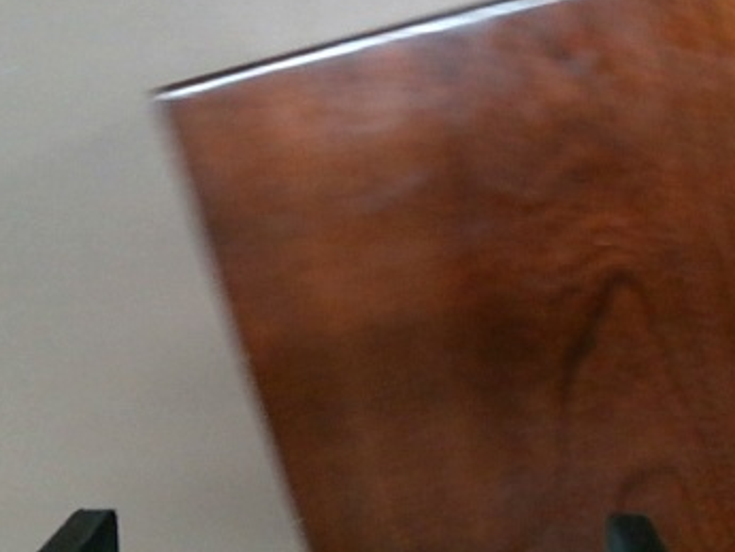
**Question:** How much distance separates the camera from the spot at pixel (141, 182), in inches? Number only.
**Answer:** 21.4

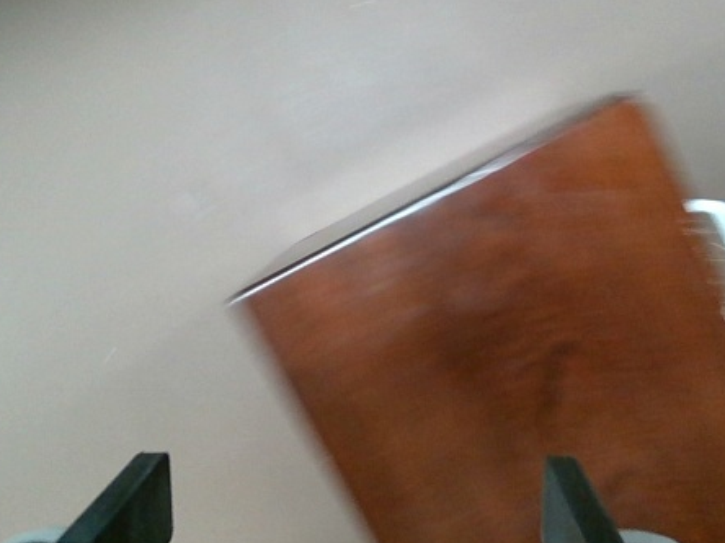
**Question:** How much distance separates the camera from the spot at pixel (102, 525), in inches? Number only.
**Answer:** 4.9

